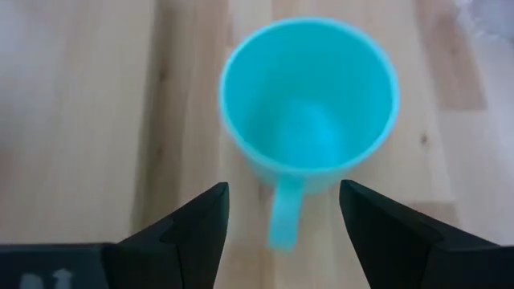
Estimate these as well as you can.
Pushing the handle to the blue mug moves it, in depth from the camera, farther
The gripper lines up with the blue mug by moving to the right.
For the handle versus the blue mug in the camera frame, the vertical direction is down.
